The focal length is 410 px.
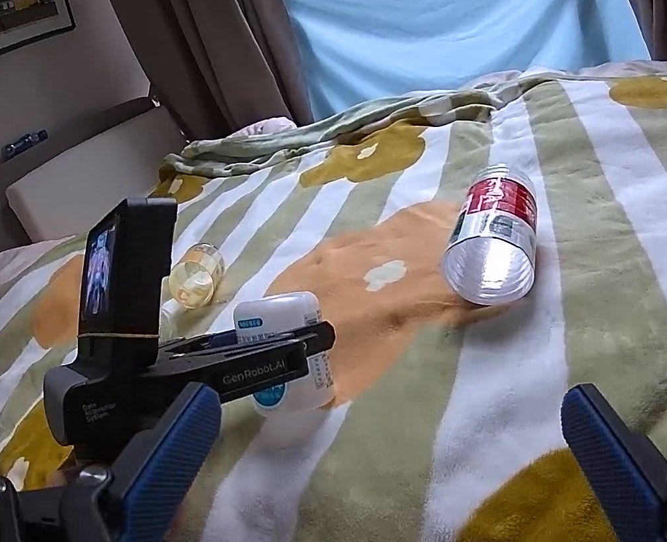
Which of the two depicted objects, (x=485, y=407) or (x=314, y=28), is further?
(x=314, y=28)

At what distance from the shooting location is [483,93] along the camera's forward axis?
678 mm

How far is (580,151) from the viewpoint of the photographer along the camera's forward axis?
16.22 inches

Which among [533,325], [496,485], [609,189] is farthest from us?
[609,189]

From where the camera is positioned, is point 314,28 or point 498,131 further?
point 314,28

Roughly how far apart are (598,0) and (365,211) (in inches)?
40.57

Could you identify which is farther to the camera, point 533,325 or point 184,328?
point 184,328

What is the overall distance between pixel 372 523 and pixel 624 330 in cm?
18.1

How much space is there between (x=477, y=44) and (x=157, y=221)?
1152mm

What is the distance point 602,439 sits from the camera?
0.079 metres

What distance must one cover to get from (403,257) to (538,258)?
0.131 meters

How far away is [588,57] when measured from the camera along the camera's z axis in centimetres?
90.8

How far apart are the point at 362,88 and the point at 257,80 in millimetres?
328

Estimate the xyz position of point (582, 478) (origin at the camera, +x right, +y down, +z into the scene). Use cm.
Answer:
(10.7, 9.3, 13.9)

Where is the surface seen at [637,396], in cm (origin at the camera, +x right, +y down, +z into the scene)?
(15.2, 6.5, 15.9)

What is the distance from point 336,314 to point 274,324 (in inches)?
4.24

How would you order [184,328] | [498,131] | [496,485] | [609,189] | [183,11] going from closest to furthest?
[496,485], [609,189], [184,328], [498,131], [183,11]

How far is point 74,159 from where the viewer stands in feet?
3.362

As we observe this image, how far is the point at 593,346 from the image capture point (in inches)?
7.91

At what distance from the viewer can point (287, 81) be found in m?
1.164

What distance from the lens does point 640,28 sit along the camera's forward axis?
2.357 ft

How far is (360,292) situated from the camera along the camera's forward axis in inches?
14.45

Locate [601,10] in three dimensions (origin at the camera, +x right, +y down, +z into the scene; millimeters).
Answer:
(741, -767, 811)
